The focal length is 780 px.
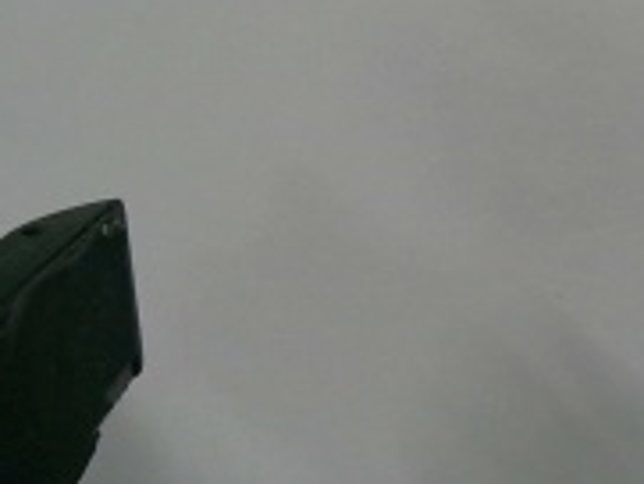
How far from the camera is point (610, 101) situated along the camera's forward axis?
166 millimetres

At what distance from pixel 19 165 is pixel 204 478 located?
0.085 meters

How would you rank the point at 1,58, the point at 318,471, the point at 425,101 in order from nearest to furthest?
the point at 318,471 → the point at 425,101 → the point at 1,58

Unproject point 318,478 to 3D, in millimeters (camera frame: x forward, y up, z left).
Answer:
(142, -42, 0)

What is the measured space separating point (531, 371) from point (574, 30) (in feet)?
0.276

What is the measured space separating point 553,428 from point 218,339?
0.215 ft

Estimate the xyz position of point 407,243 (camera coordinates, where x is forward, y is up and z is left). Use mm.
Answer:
(159, 0, -18)

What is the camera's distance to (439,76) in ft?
0.577

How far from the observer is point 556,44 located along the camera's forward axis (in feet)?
0.573

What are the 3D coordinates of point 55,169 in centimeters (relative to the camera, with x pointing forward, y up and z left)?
(18.2, 1.7, 5.9)

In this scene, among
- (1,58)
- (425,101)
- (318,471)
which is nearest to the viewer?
(318,471)

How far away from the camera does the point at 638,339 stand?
0.142 metres

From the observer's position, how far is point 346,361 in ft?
0.492

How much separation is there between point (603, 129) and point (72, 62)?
0.128 m

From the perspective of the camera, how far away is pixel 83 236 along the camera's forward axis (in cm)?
8.5

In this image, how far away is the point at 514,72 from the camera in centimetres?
17.3

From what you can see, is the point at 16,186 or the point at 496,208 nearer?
the point at 496,208

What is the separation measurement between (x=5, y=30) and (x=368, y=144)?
101 mm

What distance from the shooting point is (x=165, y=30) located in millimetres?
196

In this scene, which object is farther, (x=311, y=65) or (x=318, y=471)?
(x=311, y=65)

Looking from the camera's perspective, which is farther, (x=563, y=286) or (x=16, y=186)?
(x=16, y=186)

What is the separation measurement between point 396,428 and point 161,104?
0.094m

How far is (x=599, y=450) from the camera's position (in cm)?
13.5
